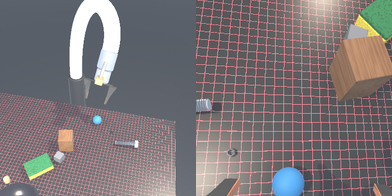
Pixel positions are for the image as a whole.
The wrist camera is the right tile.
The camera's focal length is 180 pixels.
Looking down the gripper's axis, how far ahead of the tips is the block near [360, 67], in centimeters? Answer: About 14.1 cm.
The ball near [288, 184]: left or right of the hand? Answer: Left.
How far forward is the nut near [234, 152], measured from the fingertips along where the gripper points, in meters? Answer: About 0.126 m.
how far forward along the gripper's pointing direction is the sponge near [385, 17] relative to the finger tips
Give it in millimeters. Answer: About 254 mm.
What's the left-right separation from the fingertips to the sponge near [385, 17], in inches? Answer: 5.0 in to the right.
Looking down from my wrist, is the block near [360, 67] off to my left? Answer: No.
